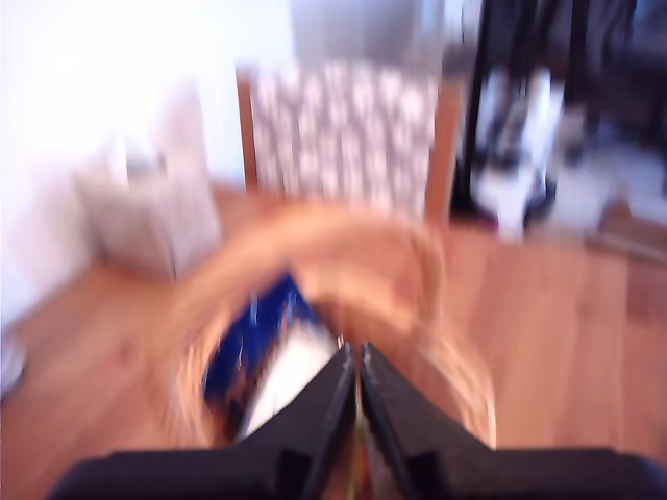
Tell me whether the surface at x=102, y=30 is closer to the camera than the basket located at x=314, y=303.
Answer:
no
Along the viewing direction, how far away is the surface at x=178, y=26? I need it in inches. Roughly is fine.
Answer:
~25 inches
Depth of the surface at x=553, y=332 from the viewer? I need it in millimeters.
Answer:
~471 millimeters
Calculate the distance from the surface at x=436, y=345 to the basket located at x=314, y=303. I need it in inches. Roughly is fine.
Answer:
~4 inches
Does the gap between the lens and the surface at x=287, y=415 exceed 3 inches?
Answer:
yes
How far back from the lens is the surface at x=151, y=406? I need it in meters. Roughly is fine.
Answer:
~0.43 meters
